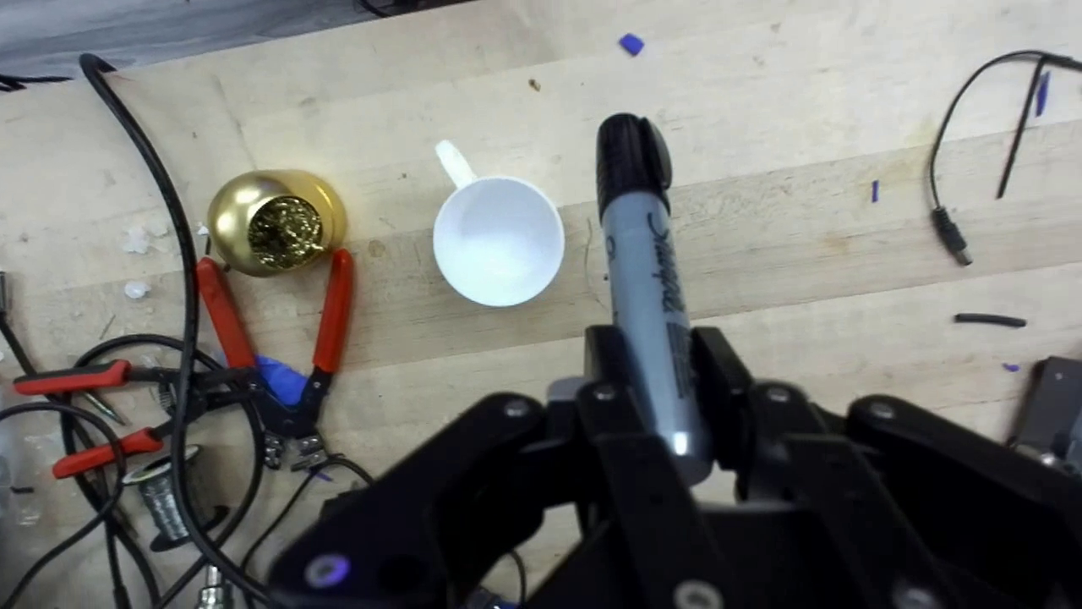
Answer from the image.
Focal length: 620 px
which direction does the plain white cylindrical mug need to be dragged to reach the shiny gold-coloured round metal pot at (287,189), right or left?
left
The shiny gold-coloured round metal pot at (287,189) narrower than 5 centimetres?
no
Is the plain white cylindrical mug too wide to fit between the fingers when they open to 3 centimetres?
yes
